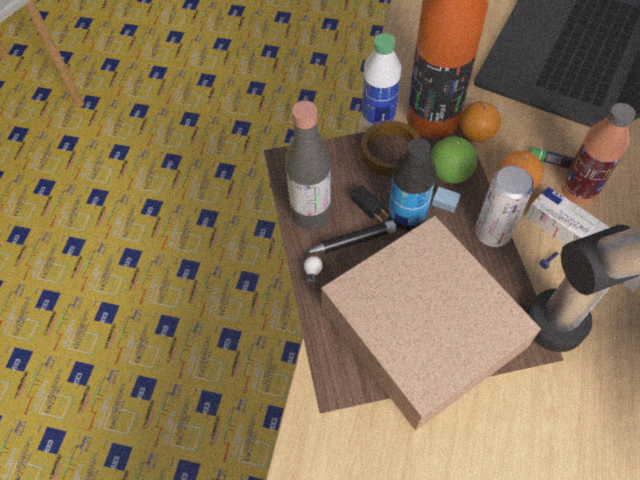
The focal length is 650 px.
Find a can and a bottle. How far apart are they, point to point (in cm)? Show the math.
Can: at (504, 205), depth ≈ 85.1 cm
Bottle: at (308, 170), depth ≈ 84.4 cm
Difference in the image plane ≈ 26.1 cm
Depth difference = 85.1 − 84.4 = 0.7 cm
Distance = √(difference in the image plane² + depth difference²) = √(26.1² + 0.7²) = 26.1 cm
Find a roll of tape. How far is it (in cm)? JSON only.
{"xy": [380, 131], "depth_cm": 104.5}
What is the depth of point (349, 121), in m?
2.121
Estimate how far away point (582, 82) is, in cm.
108.6
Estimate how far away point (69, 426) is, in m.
1.641
